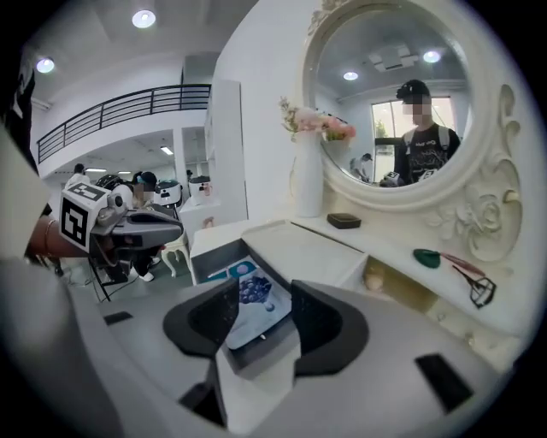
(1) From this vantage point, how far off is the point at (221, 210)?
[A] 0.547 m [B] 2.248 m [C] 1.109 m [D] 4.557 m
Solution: C
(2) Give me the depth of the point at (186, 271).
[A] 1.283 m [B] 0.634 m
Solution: A
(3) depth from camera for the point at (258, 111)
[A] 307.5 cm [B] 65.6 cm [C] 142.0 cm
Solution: B
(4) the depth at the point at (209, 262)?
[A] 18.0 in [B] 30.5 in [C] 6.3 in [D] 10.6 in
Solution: D
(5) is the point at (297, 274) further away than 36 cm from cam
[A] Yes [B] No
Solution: B
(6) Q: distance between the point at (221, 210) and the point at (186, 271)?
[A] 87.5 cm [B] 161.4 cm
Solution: A
